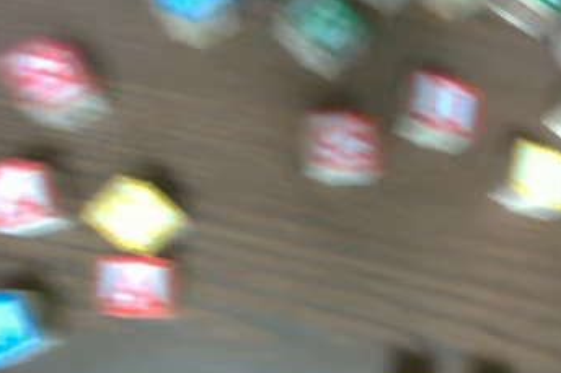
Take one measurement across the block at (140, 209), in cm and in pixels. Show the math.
Physical size: about 3.5 cm
Edges: (110, 240), (159, 191)
Size in the image = sqrt((159 - 110)^2 + (240 - 191)^2) = 69 px
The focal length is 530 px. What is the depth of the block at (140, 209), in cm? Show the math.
Depth = focal length * physical size / size in the image = 530 * 3.5 / 69 = 26.9 cm
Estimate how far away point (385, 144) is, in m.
0.32
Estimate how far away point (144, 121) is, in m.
0.30
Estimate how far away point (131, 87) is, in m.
0.30
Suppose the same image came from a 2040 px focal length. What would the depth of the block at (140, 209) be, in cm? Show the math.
Depth = focal length * physical size / size in the image = 2040 * 3.5 / 69 = 103.5 cm
